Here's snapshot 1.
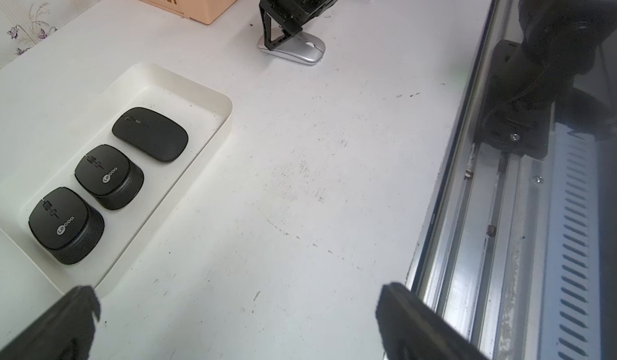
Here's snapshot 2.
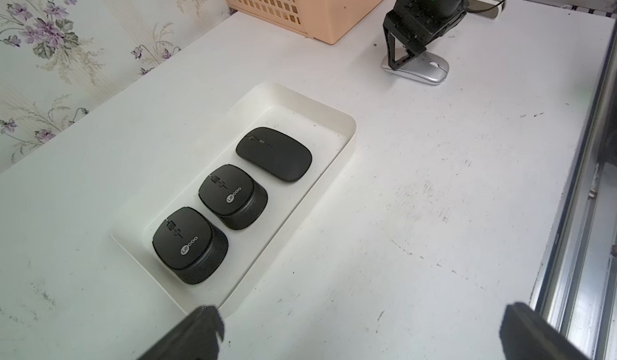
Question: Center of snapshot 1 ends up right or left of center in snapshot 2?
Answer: Right.

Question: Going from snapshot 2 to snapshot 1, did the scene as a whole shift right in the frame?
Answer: No.

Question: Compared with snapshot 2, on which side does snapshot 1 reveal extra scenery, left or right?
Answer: Right.

